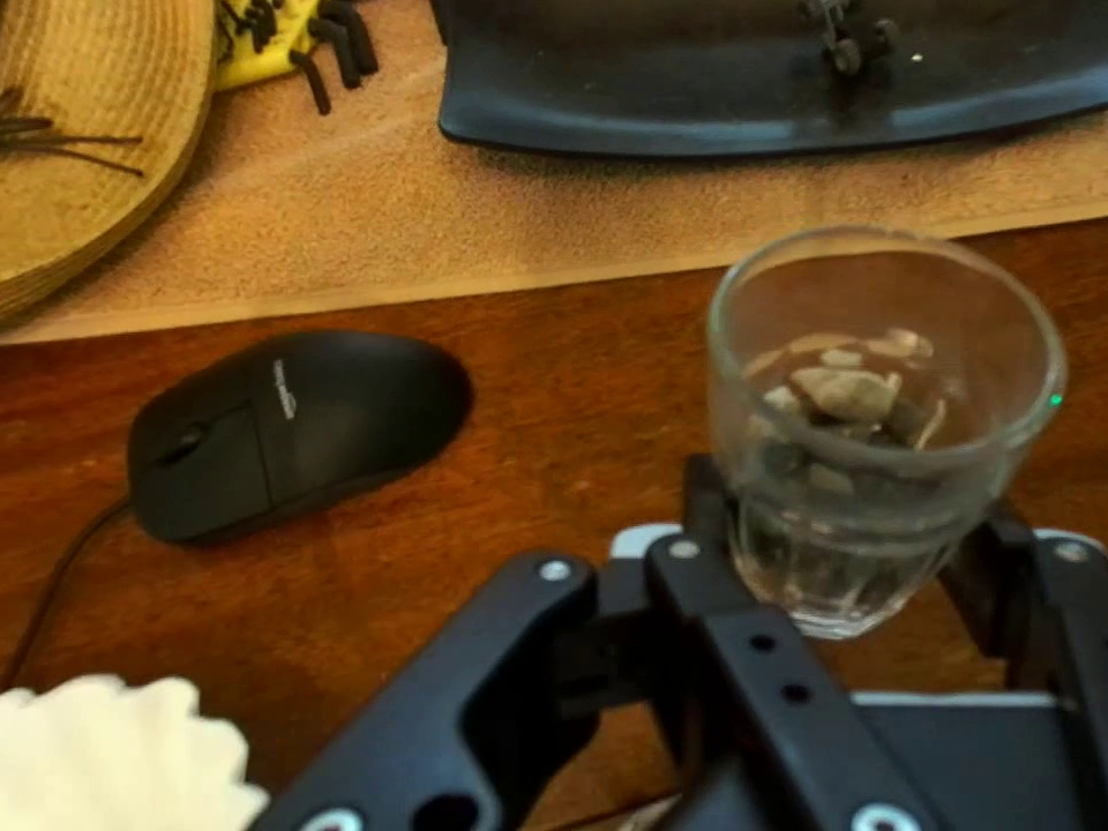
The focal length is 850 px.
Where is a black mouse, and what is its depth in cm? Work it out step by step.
Position in the image: (322, 411)
Edges: (265, 340), (321, 505)
Span in the image = sqrt((321 - 265)^2 + (505 - 340)^2) = 174 px
Physical span ≈ 5.7 cm
Depth = focal length * physical span / span in the image = 850 * 5.7 / 174 = 27.8 cm
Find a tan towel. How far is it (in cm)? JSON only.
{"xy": [337, 211], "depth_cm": 32.4}
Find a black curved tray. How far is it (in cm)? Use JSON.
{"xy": [687, 79], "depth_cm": 34.1}
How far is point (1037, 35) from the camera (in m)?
0.336
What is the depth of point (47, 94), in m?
0.316
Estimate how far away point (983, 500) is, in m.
0.127
